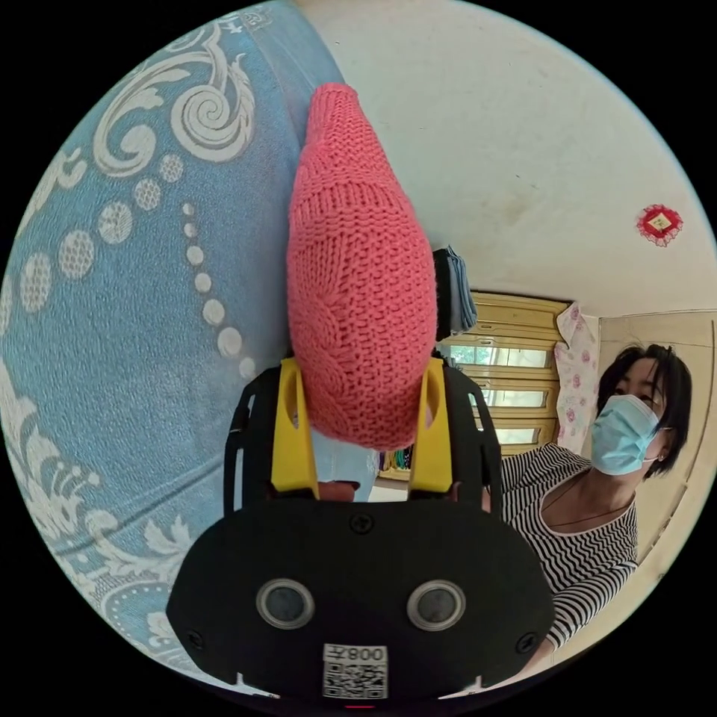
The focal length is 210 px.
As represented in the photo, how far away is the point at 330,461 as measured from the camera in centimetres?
27.2

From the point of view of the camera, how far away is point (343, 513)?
4.9 cm

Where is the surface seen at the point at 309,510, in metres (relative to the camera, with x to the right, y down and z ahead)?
(-0.014, 0.041, 0.049)

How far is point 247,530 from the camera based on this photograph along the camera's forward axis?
0.042 meters

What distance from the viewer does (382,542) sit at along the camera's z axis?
4.2 cm

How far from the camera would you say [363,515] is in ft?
0.159

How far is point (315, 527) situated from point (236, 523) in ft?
0.079

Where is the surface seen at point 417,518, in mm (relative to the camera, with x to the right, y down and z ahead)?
(15, 42, 47)

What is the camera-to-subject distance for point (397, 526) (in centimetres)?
4.5

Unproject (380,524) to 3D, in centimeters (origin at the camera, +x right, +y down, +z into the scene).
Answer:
(0.5, 4.3, 4.6)

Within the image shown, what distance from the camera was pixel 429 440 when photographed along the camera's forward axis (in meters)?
0.075

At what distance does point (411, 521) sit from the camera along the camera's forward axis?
4.6 cm

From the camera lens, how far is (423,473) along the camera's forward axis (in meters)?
0.065
